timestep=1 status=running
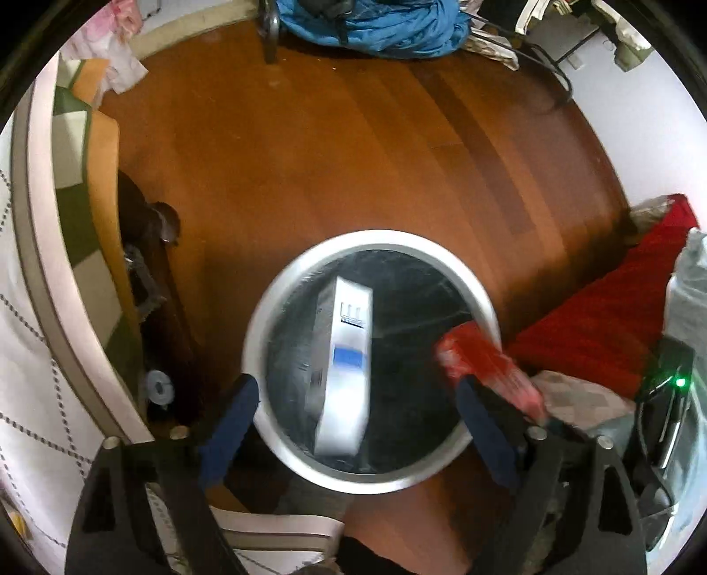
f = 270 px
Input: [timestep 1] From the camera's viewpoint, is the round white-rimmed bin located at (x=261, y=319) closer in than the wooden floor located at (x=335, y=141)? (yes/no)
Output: yes
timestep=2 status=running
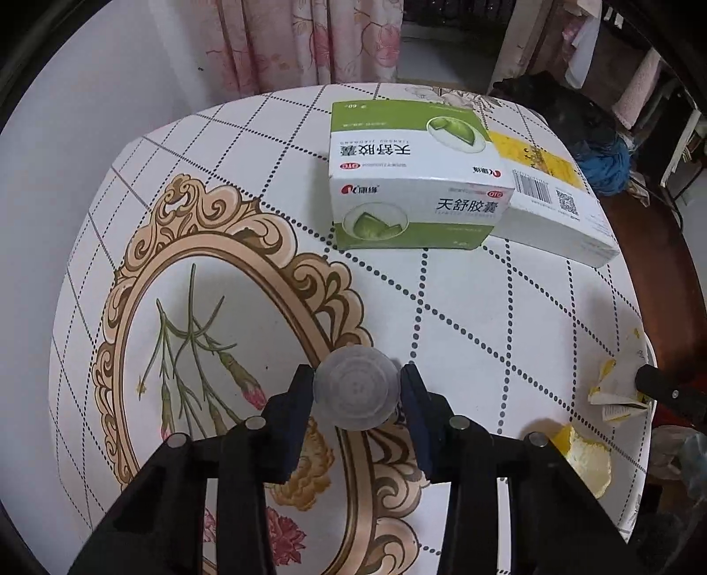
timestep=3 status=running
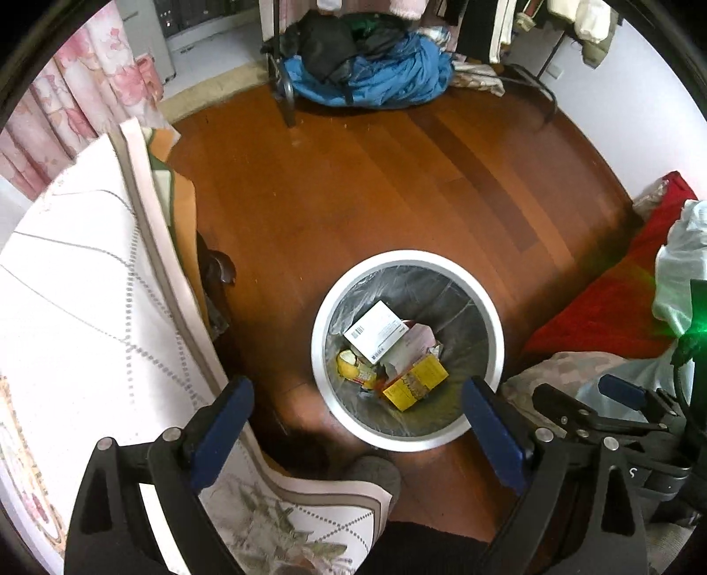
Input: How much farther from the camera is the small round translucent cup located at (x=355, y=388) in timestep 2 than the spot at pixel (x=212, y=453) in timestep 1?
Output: 52 mm
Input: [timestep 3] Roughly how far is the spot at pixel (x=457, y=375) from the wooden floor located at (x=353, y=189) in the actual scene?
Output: 528 mm
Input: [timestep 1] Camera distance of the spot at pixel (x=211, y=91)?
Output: 459 mm
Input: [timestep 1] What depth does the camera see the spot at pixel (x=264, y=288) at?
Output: 473 mm
